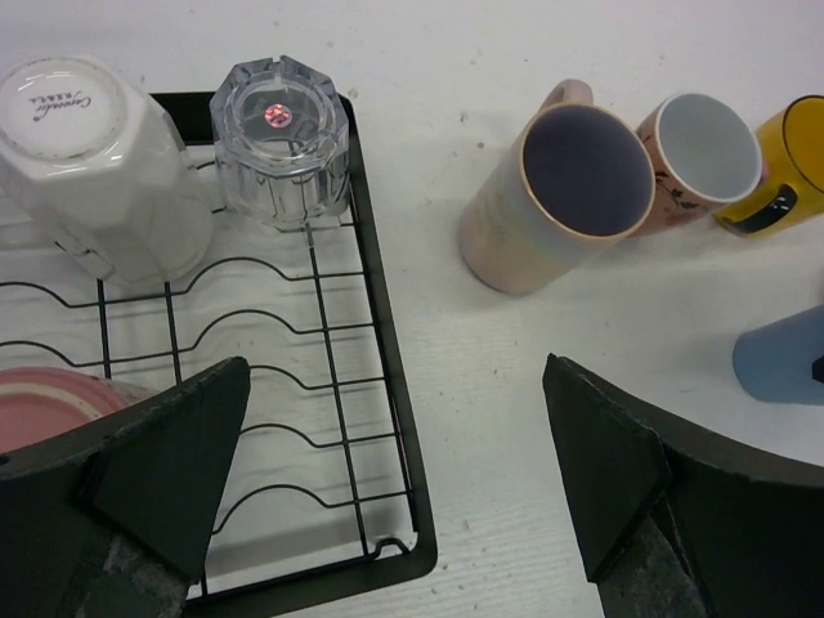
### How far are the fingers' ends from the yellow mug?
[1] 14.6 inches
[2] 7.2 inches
[1] 14.6 inches

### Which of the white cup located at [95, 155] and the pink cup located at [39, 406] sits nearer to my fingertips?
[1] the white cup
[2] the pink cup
[2] the pink cup

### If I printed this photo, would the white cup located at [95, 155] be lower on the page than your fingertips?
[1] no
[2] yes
[1] no

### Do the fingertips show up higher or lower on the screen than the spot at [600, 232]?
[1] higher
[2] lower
[2] lower

